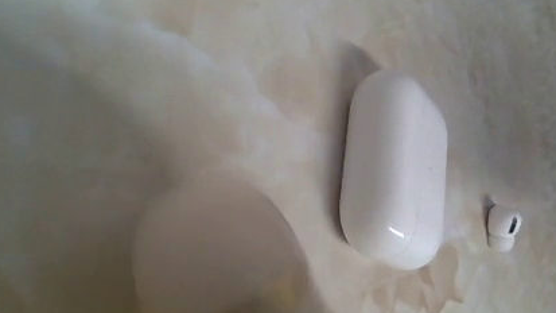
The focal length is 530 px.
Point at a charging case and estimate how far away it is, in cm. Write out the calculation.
Location: (395, 163)
Endpoints: (388, 265), (399, 72)
Size in pixels = √((399 − 388)² + (265 − 72)²) = 193 px
Actual size ≈ 5.9 cm
Distance = focal length × actual size ÷ size in pixels = 530 × 5.9 ÷ 193 = 16.2 cm
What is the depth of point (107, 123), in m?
0.101
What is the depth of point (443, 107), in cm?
23.4
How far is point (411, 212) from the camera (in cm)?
15.4
